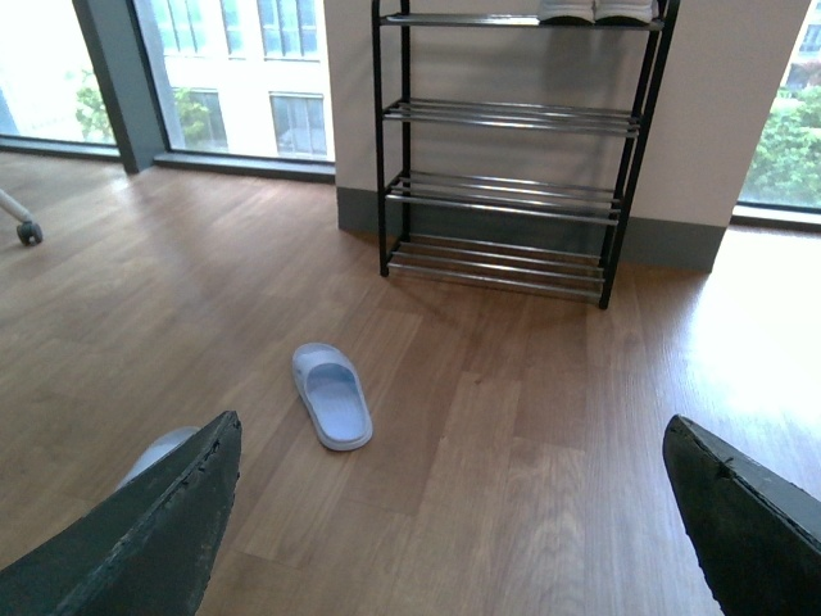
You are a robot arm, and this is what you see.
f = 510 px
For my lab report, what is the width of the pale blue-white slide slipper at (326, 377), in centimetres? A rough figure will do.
about 9 cm
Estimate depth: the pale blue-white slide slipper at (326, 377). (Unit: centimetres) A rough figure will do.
about 88 cm
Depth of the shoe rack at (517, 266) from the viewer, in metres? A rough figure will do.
about 1.27 m
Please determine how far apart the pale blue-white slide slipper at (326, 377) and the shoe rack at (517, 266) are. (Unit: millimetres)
about 611 mm
